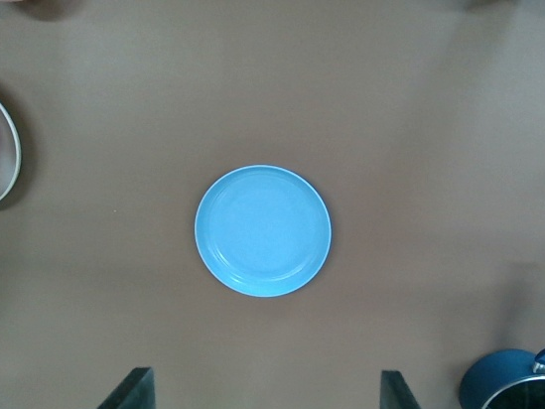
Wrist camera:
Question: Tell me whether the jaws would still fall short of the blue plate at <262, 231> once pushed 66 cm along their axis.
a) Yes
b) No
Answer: b

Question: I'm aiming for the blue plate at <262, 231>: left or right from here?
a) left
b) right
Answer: a

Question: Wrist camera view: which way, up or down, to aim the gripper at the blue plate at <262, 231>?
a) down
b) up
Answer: b

